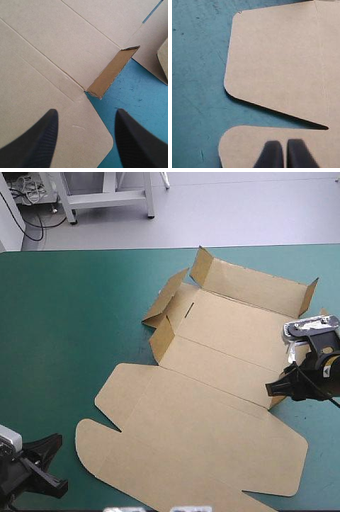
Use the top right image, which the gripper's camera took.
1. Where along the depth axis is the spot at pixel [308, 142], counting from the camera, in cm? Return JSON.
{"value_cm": 27.9}
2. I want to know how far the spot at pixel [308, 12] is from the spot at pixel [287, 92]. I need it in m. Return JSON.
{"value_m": 0.124}
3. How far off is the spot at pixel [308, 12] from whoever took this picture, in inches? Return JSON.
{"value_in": 15.1}
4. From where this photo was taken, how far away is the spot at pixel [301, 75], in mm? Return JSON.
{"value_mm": 324}
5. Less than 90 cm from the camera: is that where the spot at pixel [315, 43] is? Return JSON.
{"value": true}
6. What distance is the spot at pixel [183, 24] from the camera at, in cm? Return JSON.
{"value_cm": 36.0}
